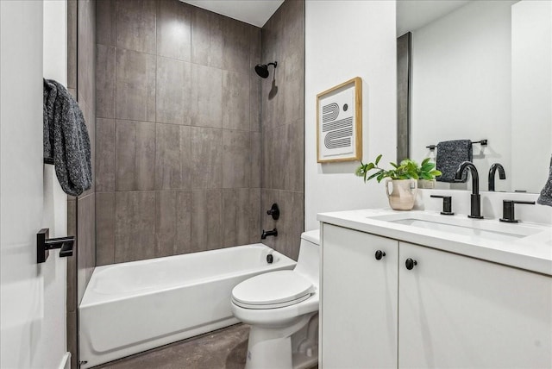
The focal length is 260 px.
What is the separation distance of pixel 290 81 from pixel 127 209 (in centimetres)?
173

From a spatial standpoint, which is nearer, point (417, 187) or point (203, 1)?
point (417, 187)

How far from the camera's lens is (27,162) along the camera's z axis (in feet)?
1.79

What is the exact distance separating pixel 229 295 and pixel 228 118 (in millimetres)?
1590

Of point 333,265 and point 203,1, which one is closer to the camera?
point 333,265

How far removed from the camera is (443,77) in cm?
121

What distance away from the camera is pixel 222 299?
1.86 metres

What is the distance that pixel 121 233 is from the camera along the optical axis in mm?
2127

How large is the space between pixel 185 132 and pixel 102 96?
664mm

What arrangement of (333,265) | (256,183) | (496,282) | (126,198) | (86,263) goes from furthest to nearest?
(256,183), (126,198), (86,263), (333,265), (496,282)

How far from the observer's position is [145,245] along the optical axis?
2215mm

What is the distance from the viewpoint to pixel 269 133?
2.56 metres

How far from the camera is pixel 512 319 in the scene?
566 mm

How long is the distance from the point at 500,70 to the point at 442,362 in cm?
105

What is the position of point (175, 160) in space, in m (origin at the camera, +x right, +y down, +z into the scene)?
(-0.89, -0.21, 2.32)

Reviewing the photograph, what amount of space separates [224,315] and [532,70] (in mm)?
2076

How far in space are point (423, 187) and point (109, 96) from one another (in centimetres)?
228

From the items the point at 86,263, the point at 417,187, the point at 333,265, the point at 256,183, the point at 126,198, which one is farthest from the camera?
the point at 256,183

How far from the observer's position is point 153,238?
224 centimetres

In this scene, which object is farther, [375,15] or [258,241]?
[258,241]

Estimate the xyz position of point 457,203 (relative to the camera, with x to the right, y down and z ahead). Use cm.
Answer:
(78, 8, 112)

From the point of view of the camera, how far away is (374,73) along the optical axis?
58.6 inches

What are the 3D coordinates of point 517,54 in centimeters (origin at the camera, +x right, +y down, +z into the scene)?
(88, -48, 96)
